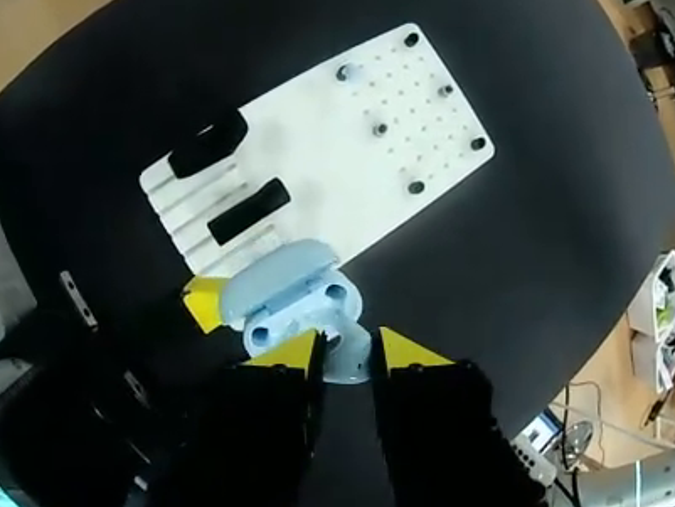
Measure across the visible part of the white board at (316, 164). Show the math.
Physical span ≈ 15.6 cm
Endpoints: (273, 91), (366, 247)
Span in the image = √((366 − 273)² + (247 − 91)²) = 182 px
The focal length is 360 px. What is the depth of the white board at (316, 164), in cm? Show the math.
Depth = focal length × physical span / span in the image = 360 × 15.6 / 182 = 30.9 cm
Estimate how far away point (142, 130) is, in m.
0.262
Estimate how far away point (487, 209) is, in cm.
34.2
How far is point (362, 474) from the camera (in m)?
0.299
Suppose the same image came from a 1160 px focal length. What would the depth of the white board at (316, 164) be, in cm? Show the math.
Depth = focal length × physical span / span in the image = 1160 × 15.6 / 182 = 99.4 cm
